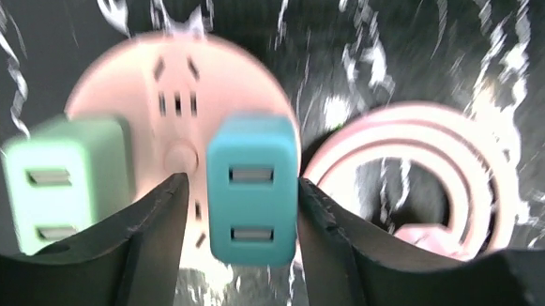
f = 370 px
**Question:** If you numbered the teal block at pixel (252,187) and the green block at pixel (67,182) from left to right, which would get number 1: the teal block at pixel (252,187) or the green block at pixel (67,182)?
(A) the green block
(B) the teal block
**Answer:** A

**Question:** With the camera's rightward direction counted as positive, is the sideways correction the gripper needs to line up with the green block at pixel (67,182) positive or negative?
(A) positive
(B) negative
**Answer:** B

